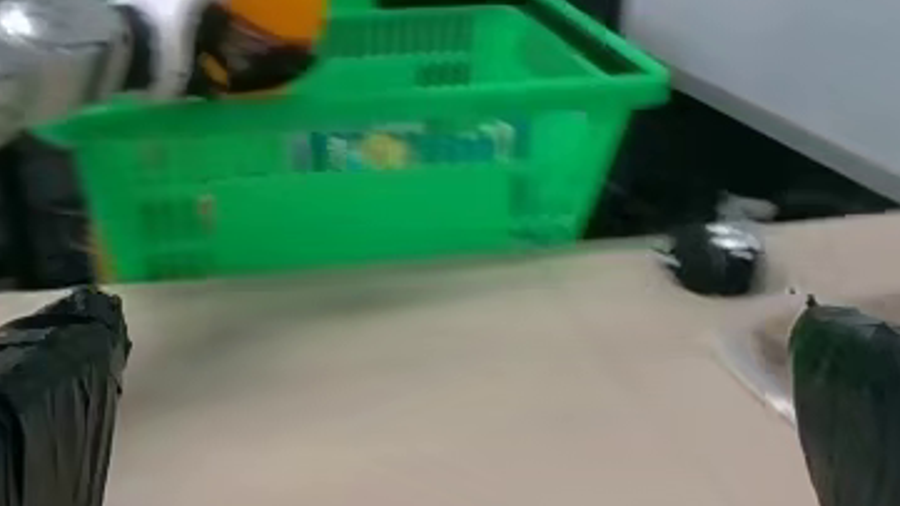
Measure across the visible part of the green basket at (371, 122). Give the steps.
Physical size ≈ 38.1 cm
Edges: (67, 149), (666, 97)
Size in pixels = √((666 − 67)² + (149 − 97)²) = 601 px
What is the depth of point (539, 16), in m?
0.801
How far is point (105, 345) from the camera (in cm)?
9.5
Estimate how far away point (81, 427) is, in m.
0.087
